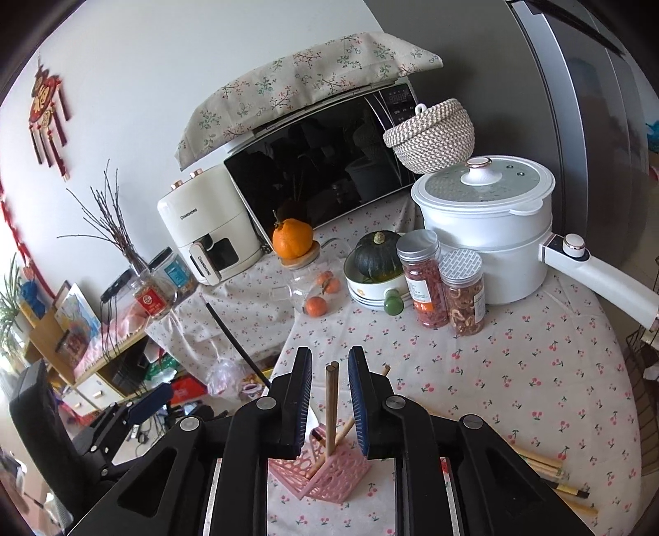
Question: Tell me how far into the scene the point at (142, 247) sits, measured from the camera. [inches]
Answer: Roughly 31.3 in from the viewpoint.

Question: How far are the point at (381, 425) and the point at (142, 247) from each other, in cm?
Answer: roughly 107.4 cm

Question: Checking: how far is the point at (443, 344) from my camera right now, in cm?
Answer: 34.6 cm or so.

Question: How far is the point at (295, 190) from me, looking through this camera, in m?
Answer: 0.518 m or so.

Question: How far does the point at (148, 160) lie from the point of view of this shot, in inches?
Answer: Somewhere near 25.2 in.

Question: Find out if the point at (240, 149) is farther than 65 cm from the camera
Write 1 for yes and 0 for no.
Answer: 0

